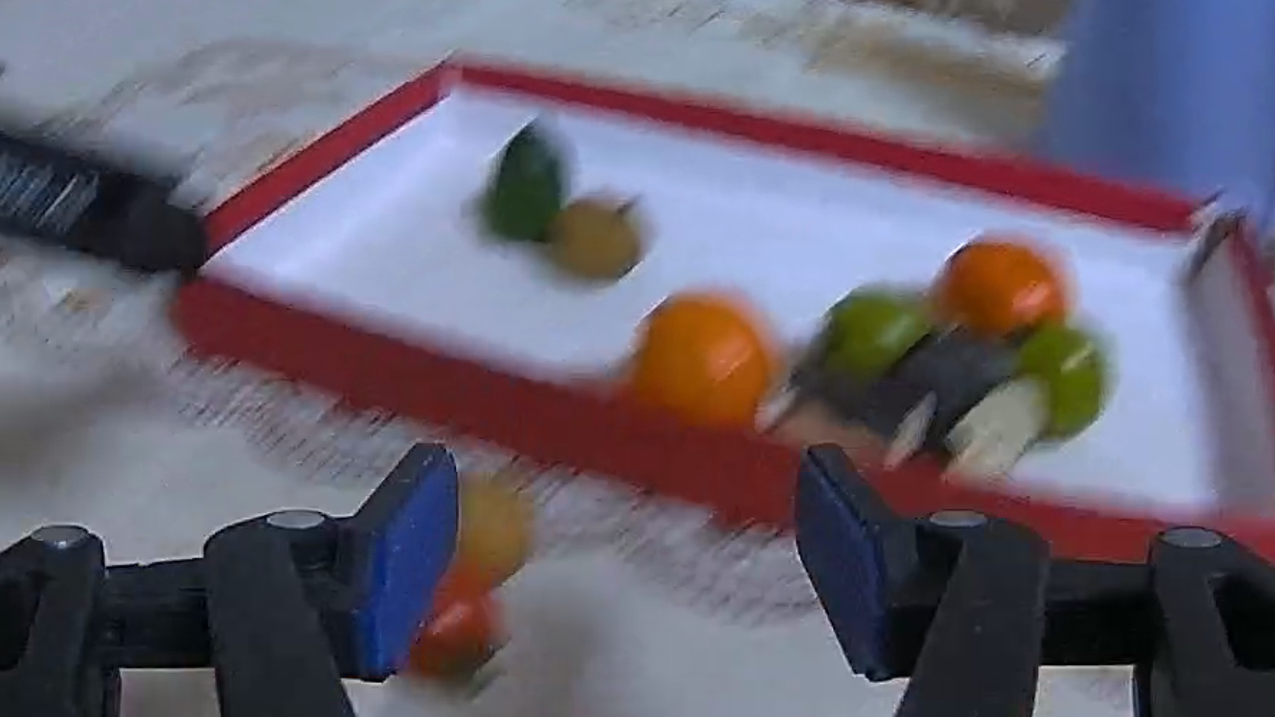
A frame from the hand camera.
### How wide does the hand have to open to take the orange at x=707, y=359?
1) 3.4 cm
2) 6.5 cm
1) 3.4 cm

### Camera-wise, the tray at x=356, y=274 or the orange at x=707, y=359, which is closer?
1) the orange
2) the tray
1) the orange

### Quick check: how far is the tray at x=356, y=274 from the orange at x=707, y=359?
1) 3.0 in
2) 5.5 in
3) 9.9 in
2) 5.5 in

